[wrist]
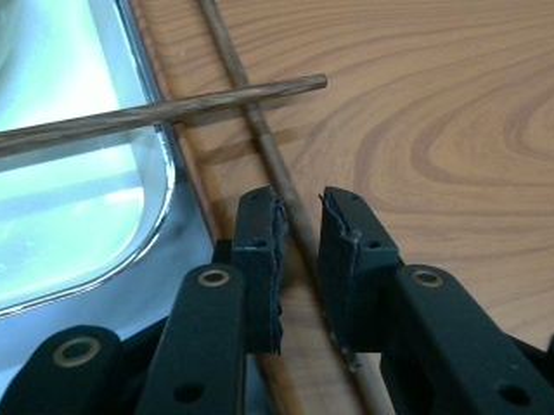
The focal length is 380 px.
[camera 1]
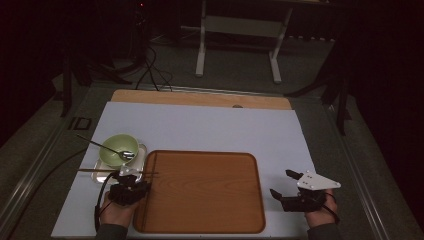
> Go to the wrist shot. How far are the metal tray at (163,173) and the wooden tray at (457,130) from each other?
4.5 inches
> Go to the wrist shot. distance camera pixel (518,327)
5.0 inches
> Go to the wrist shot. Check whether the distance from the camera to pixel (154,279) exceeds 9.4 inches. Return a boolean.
false
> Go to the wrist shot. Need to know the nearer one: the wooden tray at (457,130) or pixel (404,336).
pixel (404,336)
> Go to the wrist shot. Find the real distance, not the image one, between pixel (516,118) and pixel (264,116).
4.2 inches
